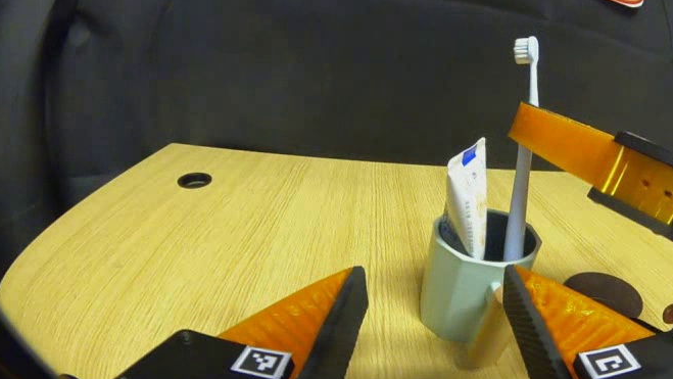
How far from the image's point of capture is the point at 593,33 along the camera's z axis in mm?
364

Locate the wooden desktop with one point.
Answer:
[190,259]

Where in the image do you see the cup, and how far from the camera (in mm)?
(465, 280), 188 mm

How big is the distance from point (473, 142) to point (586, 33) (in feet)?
1.025

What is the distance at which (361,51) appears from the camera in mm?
471

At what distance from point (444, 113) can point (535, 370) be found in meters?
0.499

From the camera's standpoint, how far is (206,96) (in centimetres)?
55.0

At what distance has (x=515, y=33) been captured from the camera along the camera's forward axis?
40.7 centimetres

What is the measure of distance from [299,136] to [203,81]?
21.6cm

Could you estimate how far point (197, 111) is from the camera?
57.0 cm

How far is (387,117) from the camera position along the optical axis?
529 mm

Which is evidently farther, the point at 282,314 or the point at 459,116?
the point at 459,116

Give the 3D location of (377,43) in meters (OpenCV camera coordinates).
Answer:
(0.053, -0.256, 0.459)

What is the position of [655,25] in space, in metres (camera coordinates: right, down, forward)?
(0.578, -0.343, 0.312)

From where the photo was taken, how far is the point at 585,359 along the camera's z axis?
0.056 metres

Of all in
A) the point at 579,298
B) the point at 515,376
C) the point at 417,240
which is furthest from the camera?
the point at 417,240

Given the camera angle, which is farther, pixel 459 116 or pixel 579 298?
pixel 459 116

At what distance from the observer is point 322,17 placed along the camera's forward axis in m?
0.447

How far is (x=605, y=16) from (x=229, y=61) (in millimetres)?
670
